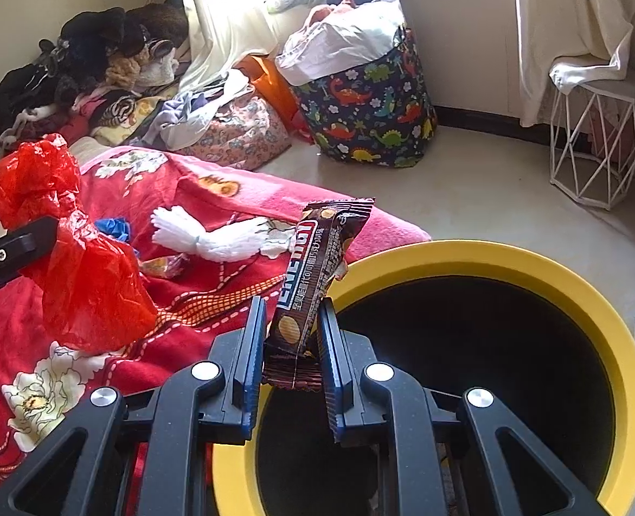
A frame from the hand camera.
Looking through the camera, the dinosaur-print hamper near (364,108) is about 104.5cm away.
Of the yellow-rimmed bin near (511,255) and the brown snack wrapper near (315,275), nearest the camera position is the brown snack wrapper.
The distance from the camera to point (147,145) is 143.2cm.
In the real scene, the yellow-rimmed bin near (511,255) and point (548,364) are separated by 9.5cm, point to point.
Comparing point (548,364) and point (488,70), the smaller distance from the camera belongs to point (548,364).
